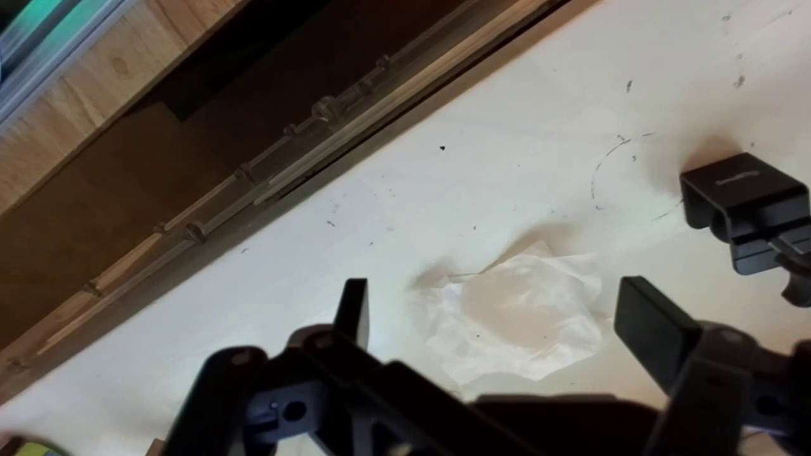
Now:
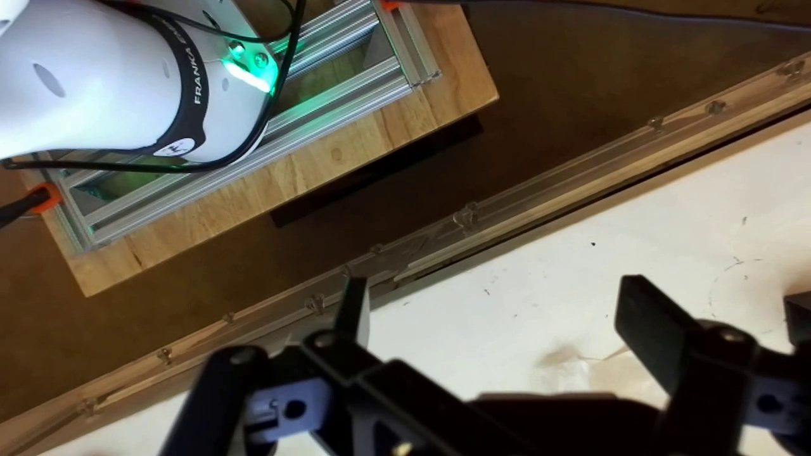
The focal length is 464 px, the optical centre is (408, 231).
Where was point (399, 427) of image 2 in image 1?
on the gripper
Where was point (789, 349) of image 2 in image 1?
[686, 229]
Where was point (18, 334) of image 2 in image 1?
out of view
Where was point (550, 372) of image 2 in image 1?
[419, 298]
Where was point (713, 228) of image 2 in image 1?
[590, 102]
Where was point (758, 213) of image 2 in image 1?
[646, 73]
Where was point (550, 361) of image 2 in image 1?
[421, 283]
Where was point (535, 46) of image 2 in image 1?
out of view
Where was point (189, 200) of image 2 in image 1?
out of view
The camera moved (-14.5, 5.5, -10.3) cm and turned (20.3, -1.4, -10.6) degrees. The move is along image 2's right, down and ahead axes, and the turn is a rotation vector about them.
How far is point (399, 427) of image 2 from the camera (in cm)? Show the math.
Same point in image 1: it moves with the camera, so can't triangulate
Depth by eye ≈ 8.3 cm
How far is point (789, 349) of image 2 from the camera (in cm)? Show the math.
Same point in image 1: (686, 229)
Lens distortion: small
Without the rotation = (686, 229) rotated by (-20.3, 1.4, 10.6) degrees = (706, 461)
Parallax in y = 461 − 349 = 112 px
Pixels from centre = 461 − 231 = 230 px
Depth = (focal length × move down − pixels from centre × move ahead) / parallax = (464 × 5.5 − 230 × (-10.3)) / 112 = (2552 − (-2369)) / 112 = 4921 / 112 = 43.9 cm
